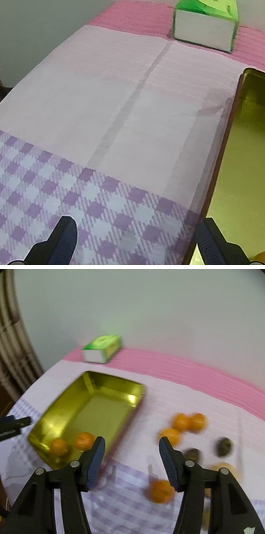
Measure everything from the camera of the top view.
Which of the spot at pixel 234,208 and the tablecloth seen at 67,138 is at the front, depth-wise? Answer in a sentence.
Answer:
The spot at pixel 234,208 is nearer.
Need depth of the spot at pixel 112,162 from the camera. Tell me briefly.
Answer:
Around 8.4 in.
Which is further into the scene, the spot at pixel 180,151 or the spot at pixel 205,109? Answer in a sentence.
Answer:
I think the spot at pixel 205,109.
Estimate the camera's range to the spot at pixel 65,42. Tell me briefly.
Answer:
Looks like 14.1 in.
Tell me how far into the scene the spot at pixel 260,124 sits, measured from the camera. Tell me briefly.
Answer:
Roughly 9.4 in.
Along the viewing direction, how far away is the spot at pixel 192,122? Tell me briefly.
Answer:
Close to 9.6 in.
